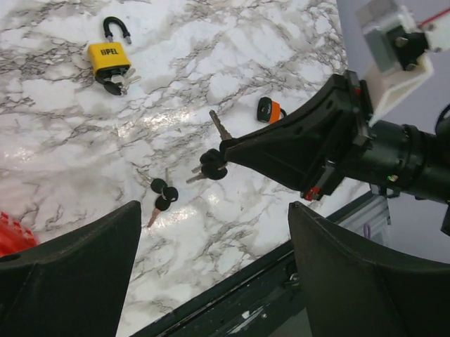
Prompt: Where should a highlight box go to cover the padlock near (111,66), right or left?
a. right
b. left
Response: b. left

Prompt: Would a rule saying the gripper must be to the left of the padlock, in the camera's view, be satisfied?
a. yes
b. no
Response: b. no

